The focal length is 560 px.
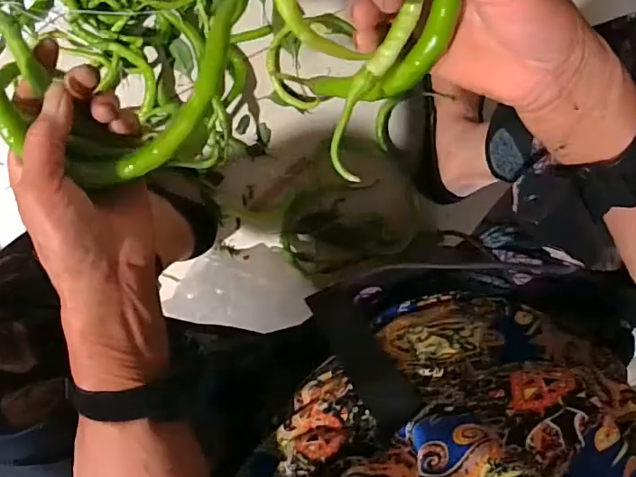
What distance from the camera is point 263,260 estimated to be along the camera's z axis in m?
0.732

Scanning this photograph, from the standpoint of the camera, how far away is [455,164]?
2.114 ft

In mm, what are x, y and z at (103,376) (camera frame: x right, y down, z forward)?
(-119, 84, 298)

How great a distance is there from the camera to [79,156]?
0.284m

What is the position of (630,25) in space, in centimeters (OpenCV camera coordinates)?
(26.6, -15.4, 37.9)

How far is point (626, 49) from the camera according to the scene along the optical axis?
0.352 meters

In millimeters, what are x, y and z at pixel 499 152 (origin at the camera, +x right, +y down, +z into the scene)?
(197, -84, 569)

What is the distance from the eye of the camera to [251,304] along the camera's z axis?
2.145 ft

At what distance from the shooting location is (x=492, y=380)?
341mm

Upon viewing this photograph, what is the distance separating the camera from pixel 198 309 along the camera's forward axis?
65.2cm

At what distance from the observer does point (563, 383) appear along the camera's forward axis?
12.11 inches

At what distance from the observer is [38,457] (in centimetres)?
29.8
